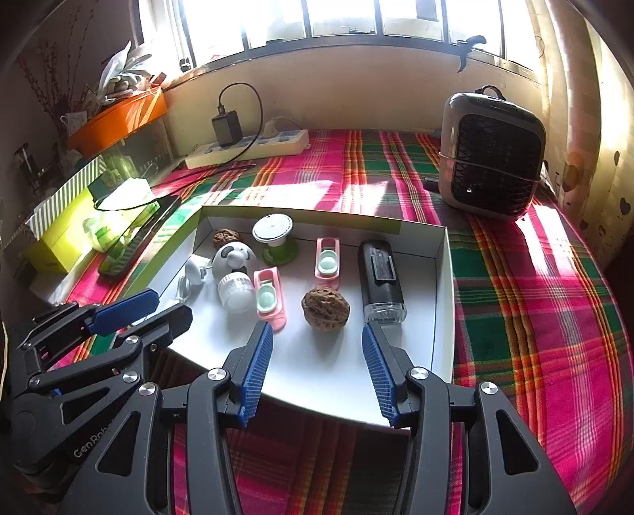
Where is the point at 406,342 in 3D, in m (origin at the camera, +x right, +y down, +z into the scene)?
(0.061, 0.051, 0.149)

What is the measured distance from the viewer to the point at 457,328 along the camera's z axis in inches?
5.93

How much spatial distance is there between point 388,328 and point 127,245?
376mm

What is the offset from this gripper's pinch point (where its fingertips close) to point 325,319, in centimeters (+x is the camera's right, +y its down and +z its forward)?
(0.6, -0.3, 2.0)

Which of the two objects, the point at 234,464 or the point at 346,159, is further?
the point at 346,159

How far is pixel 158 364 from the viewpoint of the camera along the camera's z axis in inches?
6.15

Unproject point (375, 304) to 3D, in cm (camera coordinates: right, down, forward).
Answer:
(3.8, 2.4, 15.1)

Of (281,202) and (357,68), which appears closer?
(281,202)

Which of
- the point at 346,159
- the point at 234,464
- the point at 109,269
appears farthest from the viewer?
the point at 346,159

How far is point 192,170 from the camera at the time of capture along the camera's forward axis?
0.432 m

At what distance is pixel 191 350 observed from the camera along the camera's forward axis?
0.162 m

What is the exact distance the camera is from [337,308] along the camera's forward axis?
0.489 feet

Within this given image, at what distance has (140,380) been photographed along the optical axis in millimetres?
70

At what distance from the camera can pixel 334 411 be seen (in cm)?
12.6

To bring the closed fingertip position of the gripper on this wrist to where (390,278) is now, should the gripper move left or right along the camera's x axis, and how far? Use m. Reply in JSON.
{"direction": "right", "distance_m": 0.050}

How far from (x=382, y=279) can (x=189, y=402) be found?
13.4 centimetres

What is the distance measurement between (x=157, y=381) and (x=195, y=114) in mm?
578

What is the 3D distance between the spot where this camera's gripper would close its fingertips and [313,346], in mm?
33

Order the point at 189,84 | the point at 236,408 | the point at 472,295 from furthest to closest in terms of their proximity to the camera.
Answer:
the point at 189,84 > the point at 472,295 > the point at 236,408

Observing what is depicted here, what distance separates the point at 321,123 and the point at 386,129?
0.141 m

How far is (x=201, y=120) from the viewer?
1.537 feet

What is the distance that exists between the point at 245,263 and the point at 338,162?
0.239 m

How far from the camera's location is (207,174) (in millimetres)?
401

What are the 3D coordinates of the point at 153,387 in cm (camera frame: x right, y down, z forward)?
(-5.7, 4.3, 6.4)

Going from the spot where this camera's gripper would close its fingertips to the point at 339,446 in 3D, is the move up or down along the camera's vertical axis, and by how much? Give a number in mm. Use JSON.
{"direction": "down", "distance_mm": 67}

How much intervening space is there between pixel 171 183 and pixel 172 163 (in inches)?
6.33

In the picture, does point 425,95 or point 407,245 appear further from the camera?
point 425,95
